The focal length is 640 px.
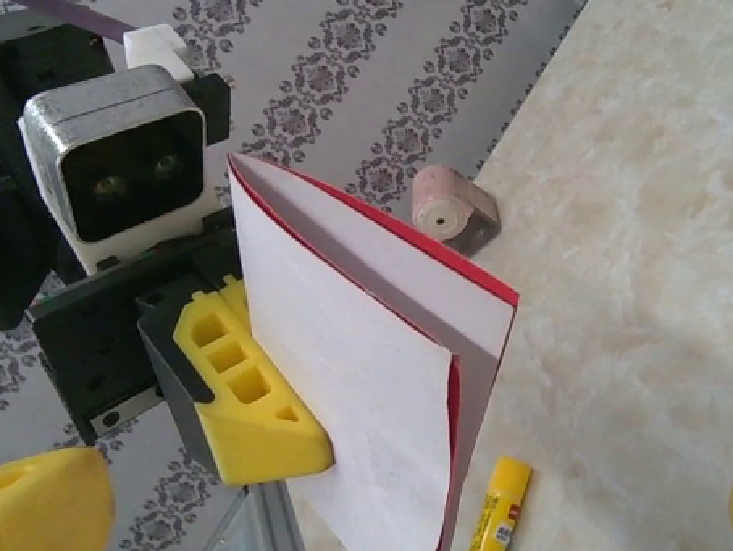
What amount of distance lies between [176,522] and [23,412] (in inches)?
9.44

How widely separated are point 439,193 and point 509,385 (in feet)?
0.667

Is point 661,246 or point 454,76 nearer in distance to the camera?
point 661,246

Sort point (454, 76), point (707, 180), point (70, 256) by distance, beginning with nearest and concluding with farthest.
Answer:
point (70, 256), point (707, 180), point (454, 76)

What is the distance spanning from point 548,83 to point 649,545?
0.514 m

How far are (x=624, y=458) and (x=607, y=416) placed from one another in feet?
0.111

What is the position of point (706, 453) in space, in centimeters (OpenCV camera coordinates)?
(19.7, 10.3, 35.8)

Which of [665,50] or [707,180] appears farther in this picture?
[665,50]

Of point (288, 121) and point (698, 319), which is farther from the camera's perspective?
point (288, 121)

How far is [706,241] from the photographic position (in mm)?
424

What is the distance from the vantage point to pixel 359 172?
78.9 centimetres

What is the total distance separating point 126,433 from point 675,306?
65.5 centimetres

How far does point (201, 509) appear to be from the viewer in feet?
2.836

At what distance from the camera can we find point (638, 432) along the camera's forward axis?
403mm

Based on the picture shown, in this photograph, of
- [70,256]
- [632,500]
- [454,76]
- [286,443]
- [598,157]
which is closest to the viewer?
[286,443]

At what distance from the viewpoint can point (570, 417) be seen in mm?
457

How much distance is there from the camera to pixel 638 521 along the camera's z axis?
1.232 feet

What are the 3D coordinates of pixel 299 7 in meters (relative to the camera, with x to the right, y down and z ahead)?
(-0.076, -0.304, 0.711)

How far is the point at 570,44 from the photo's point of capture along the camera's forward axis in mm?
707

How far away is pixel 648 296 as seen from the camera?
1.463ft

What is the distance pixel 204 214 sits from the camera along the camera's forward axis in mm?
229

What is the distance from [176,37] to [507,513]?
377 millimetres

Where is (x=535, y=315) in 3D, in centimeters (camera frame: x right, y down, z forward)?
(14.6, 3.5, 54.2)
